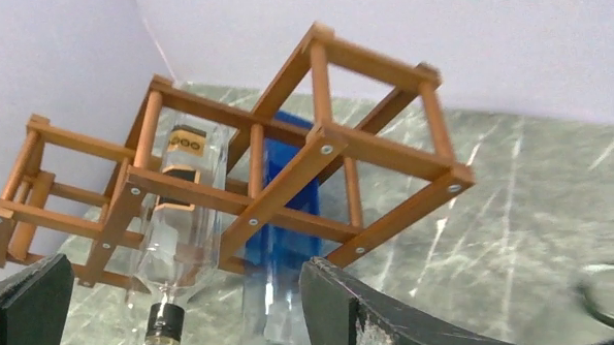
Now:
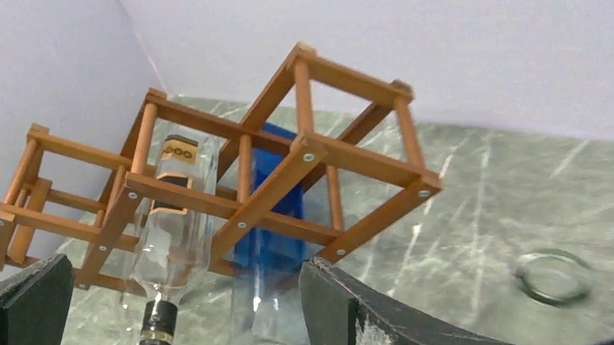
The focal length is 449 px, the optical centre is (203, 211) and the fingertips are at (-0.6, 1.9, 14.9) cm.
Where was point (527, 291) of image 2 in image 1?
[591, 311]
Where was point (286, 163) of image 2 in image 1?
[302, 156]
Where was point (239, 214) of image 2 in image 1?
[251, 210]
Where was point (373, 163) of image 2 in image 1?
[397, 155]
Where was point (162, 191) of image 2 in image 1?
[167, 186]
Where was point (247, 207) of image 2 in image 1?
[258, 203]
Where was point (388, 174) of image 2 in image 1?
[415, 167]
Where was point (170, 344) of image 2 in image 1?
out of view
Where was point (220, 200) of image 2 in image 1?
[230, 196]
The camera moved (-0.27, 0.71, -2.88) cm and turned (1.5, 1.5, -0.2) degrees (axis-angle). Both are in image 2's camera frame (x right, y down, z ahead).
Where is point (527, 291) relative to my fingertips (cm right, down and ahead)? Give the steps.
Same point in image 1: (591, 311)
Lens distortion: small
Corrected for the turn = (591, 311) rotated by (-1.5, -1.5, 0.2) degrees = (573, 322)
Disparity in x = 573 - 527 = 46 px
Pixels from centre = 573 - 203 = 370 px
Depth = (focal length * move right - pixels from centre * move ahead) / disparity = (449 * (-0.27) - 370 * (-2.88)) / 46 = (-121.23 - (-1065.6)) / 46 = 944.37 / 46 = 20.5 cm
Right of the camera ≈ 15.0 cm
Down from the camera ≈ 3.7 cm
Offset = (right, down, depth) - fingertips = (15.0, 3.7, 20.5) - (-0.6, 1.9, 14.9) = (15.6, 1.8, 5.6) cm
Between the fingers? no
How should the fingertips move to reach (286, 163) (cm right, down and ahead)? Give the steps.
Same point in image 1: (302, 156)
Lens distortion: small
Corrected for the turn = (302, 156) rotated by (-1.5, -1.5, 0.2) degrees = (290, 168)
Disparity in y = 168 - 163 = 5 px, too small to triangulate
Depth by eye ≈ 34.5 cm
Right of the camera = (x - centre x) * depth / focal length = (286 - 203) * 34.5 / 449 = 6.4 cm
Down from the camera = (y - centre y) * depth / focal length = (163 - 211) * 34.5 / 449 = -3.7 cm
Offset = (right, down, depth) - fingertips = (6.4, -3.7, 34.5) - (-0.6, 1.9, 14.9) = (7.0, -5.6, 19.6) cm
Between the fingers? no
